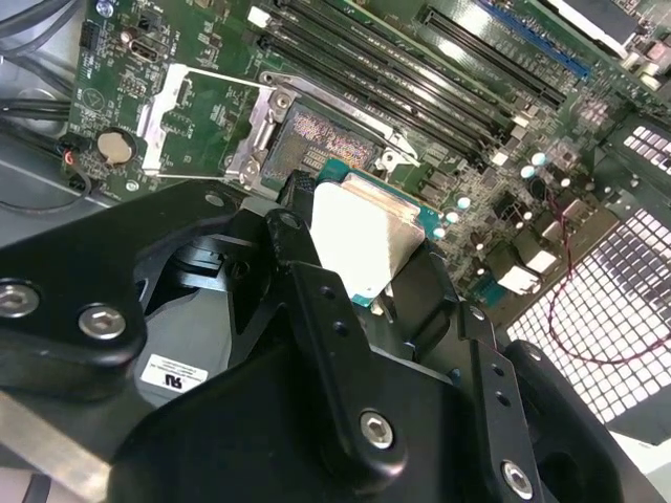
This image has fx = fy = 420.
<question>Is it the cover at (200, 115) or the cpu at (368, 236) that's closer to the camera?</question>
<answer>cpu</answer>
<question>Which one is more distant from the lens: the spot at (629, 178) or the spot at (369, 427)?</question>
<answer>spot at (629, 178)</answer>
<question>Give the depth of the spot at (444, 147) relative to the camera. Answer in centimeters. Round it. Digits only.</question>
<answer>25</answer>
